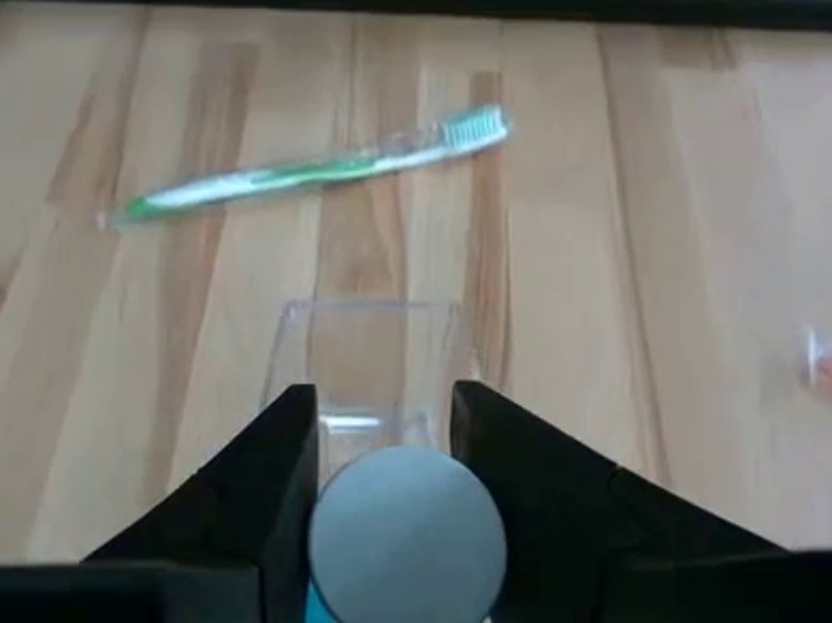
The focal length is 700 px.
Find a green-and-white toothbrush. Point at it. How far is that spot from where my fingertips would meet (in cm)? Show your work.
Where the fingertips would meet: at (398, 422), depth ≈ 10.9 cm
Green-and-white toothbrush: at (470, 129), depth ≈ 34.0 cm
Ahead = object depth − fingertip depth = 34.0 − 10.9 = 23.1 cm
Right of the fingertips ≈ 5.8 cm
Down from the fingertips ≈ -10.4 cm
Distance = √(ahead² + right² + down²) = √(23.1² + 5.8² + (-10.4)²) = 26.0 cm
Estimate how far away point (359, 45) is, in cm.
38.5
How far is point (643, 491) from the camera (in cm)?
7.2
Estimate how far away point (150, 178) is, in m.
0.339
